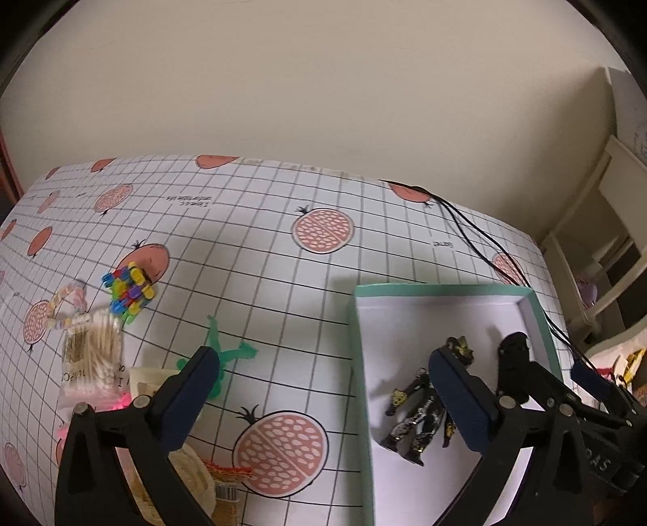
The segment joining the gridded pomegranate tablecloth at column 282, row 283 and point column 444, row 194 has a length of 33 cm.
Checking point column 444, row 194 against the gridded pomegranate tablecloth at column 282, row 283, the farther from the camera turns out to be point column 444, row 194.
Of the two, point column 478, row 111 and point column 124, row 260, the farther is point column 478, row 111.
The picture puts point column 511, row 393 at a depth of 16 cm.
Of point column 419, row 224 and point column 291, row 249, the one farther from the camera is point column 419, row 224.
